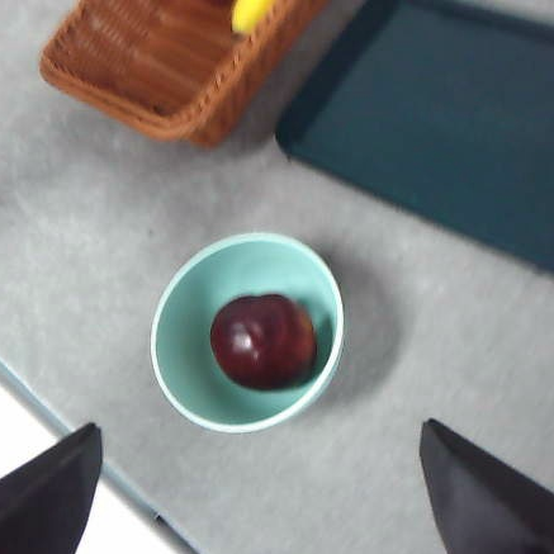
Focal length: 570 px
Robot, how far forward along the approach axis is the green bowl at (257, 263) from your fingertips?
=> 24.9 cm
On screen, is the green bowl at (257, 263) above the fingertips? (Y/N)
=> Y
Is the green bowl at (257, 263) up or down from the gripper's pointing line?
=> down
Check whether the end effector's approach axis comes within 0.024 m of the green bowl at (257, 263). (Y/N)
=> N
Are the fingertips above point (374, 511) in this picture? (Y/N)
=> Y
